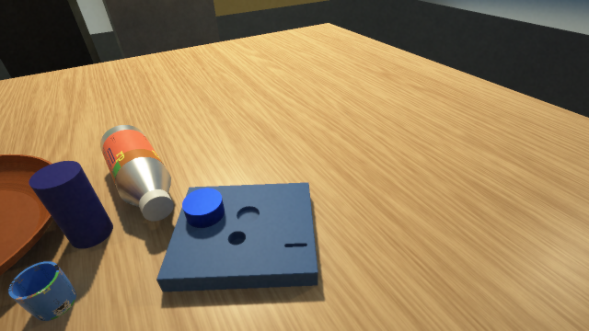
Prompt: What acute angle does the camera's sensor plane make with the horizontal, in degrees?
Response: 53

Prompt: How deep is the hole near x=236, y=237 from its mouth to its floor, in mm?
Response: 11

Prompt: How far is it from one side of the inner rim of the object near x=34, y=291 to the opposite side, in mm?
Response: 29

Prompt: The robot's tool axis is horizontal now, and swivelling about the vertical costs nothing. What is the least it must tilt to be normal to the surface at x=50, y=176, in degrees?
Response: 90

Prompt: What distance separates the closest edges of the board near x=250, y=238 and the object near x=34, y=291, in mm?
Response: 72

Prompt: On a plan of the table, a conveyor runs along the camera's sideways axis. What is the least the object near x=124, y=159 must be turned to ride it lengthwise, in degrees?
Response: 54

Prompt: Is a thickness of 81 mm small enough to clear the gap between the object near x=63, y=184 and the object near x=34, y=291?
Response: no

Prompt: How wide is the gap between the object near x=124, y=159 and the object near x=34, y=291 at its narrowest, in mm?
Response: 76

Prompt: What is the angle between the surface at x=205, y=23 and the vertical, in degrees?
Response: 0

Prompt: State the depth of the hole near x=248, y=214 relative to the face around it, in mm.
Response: 5

